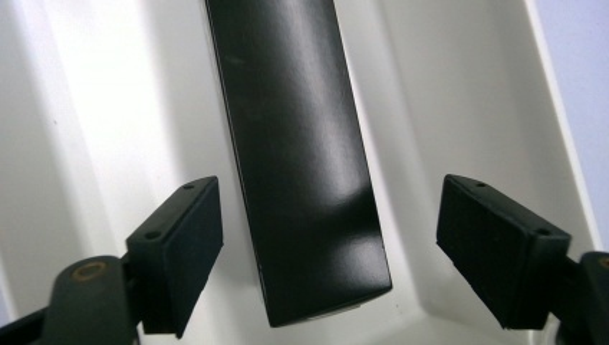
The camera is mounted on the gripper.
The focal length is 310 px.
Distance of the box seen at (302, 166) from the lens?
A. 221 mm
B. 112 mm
B.
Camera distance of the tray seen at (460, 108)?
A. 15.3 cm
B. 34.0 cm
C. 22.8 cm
A.
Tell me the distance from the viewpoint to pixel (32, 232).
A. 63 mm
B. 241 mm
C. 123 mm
C.
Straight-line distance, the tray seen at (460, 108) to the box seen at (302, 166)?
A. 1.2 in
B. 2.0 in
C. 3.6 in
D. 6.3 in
C.
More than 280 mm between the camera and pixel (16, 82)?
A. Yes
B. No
B.
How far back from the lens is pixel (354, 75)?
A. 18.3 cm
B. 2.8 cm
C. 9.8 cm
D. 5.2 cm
A.
